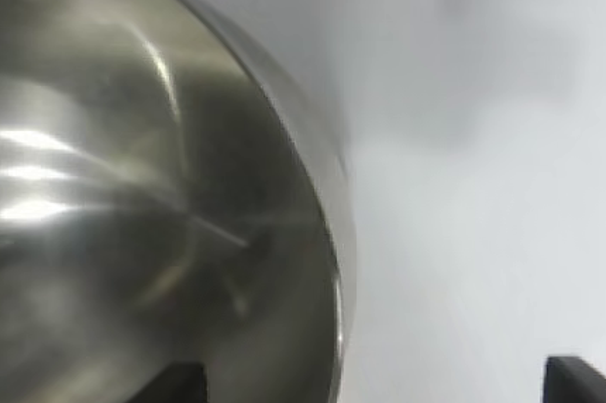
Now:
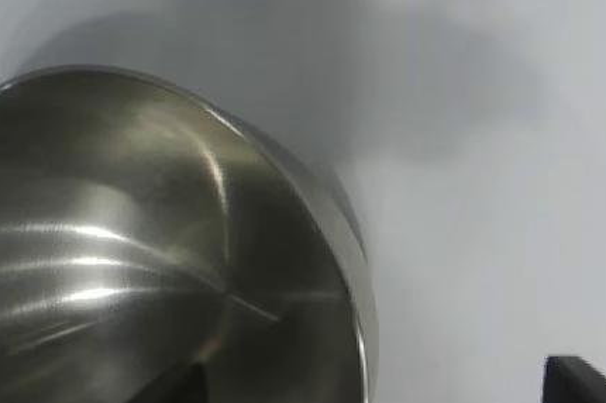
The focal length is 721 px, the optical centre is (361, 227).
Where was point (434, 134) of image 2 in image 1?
[429, 33]
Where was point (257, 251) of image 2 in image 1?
[222, 166]
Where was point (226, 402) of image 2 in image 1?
[187, 334]
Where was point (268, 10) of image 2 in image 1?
out of view
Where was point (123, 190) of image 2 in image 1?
[64, 91]
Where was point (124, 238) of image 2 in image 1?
[69, 148]
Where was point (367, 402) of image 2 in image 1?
[341, 338]
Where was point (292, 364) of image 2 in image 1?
[261, 294]
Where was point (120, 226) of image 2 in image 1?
[63, 133]
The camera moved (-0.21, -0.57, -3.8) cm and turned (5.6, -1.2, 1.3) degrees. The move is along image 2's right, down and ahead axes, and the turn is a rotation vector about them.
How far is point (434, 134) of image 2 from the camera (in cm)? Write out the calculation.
In image 1: (429, 33)
Lens distortion: small
Corrected for the turn = (429, 33) rotated by (-5.6, 1.2, -1.3) degrees = (439, 105)
Disparity in y = 105 - 134 = -29 px
Pixels from centre = 105 - 227 = -122 px
Depth = (focal length · move down - pixels from centre · move ahead) / disparity = (721 · (-0.57) - (-122) · (-3.8)) / (-29) = (-410.97 - 463.6) / (-29) = -874.57 / (-29) = 30.2 cm
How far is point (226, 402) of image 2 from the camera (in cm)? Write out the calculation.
In image 1: (187, 334)
Lens distortion: small
Corrected for the turn = (187, 334) rotated by (-5.6, 1.2, -1.3) degrees = (203, 410)
Disparity in x = 203 - 226 = -23 px
Pixels from centre = 203 - 361 = -158 px
Depth = (focal length · move right - pixels from centre · move ahead) / disparity = (721 · (-0.21) - (-158) · (-3.8)) / (-23) = (-151.41 - 600.4) / (-23) = -751.81 / (-23) = 32.7 cm
